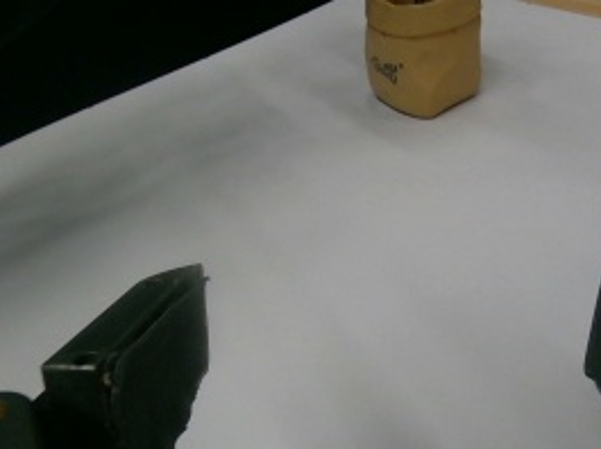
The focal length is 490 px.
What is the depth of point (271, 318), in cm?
24.6
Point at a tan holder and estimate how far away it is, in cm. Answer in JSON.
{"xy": [425, 62], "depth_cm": 31.4}
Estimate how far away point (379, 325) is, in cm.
22.9
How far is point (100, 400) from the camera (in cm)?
6.5
